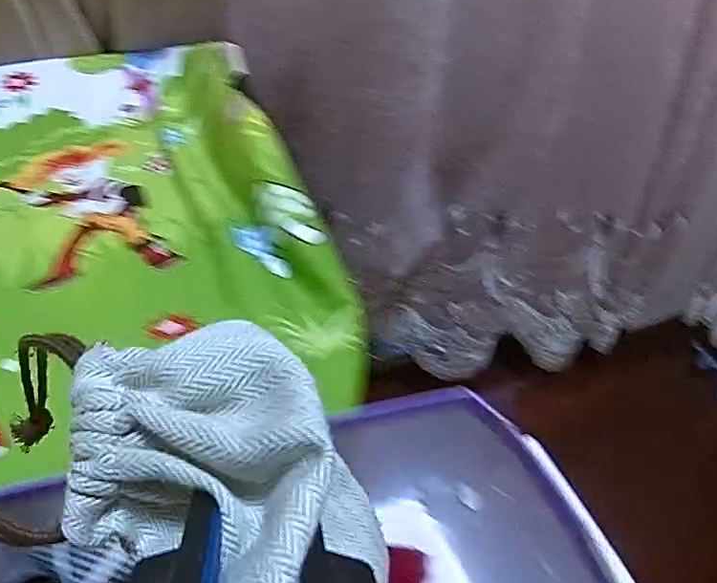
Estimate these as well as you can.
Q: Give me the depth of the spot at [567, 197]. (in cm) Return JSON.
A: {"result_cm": 92.7}
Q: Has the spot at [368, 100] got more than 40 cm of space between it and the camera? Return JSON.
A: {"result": true}
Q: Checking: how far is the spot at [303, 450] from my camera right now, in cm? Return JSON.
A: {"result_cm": 11.1}
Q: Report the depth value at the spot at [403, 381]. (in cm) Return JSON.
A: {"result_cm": 114.0}
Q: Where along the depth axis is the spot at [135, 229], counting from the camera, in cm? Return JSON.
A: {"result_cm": 44.8}
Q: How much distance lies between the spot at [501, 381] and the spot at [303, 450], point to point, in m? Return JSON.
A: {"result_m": 1.247}
